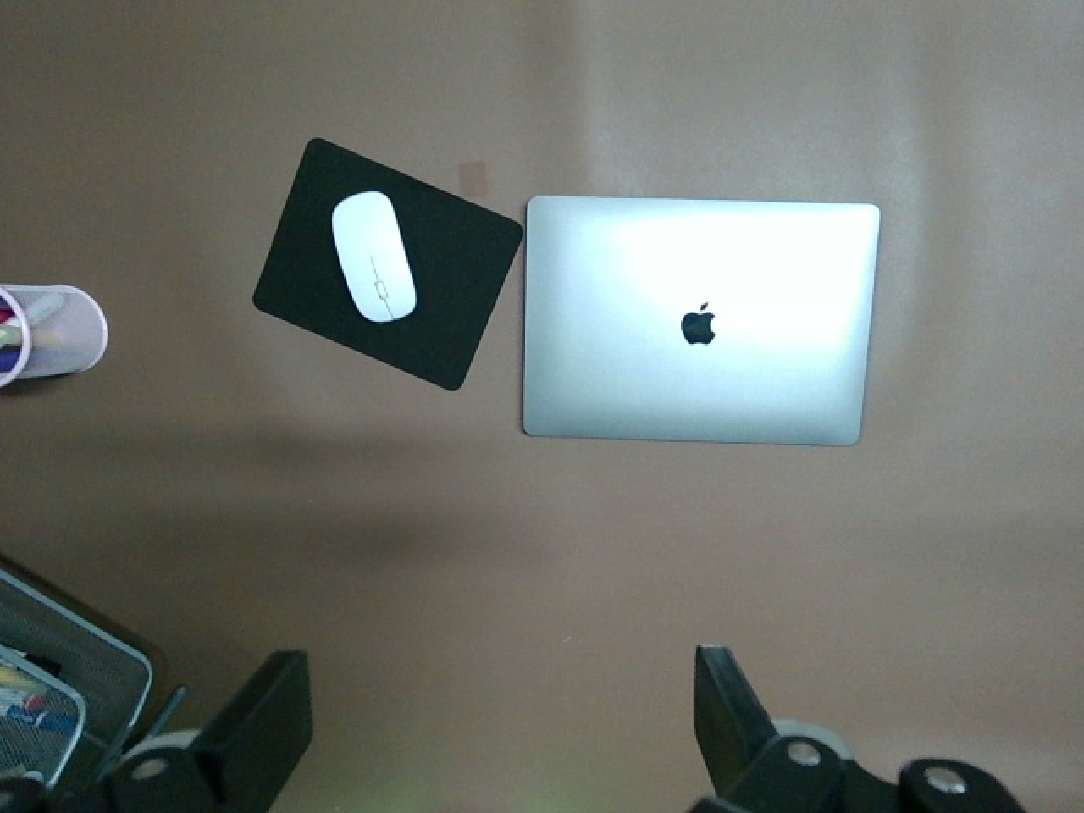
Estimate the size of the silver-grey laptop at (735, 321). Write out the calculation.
True size ~ 30.1 cm
Opposite edges: (526, 316), (869, 325)
Size in the image = sqrt((869 - 526)**2 + (325 - 316)**2) = 343 px
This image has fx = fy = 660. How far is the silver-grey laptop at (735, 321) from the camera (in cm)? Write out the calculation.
Depth = focal length * true size / size in the image = 660 * 30.1 / 343 = 57.9 cm
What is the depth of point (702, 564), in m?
0.613
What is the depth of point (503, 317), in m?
0.587
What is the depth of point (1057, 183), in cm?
55.1
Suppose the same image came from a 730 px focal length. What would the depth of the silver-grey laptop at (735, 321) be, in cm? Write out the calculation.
Depth = focal length * true size / size in the image = 730 * 30.1 / 343 = 64.1 cm
